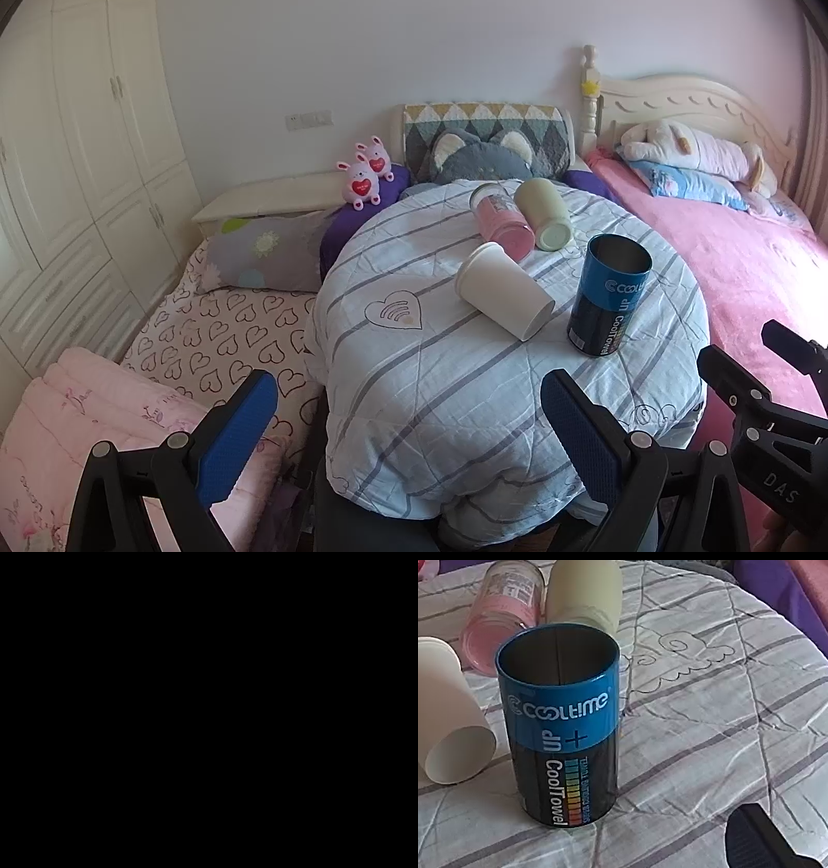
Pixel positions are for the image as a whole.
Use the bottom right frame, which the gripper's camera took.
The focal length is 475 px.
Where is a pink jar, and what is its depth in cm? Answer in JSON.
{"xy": [504, 614], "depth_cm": 40.0}
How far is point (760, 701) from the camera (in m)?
0.378
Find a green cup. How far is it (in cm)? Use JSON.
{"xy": [585, 598], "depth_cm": 42.2}
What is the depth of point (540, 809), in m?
0.278
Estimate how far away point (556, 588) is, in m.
0.448
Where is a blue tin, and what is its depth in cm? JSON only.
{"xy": [562, 725], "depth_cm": 23.8}
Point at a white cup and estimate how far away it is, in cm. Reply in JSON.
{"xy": [435, 709], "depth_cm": 30.3}
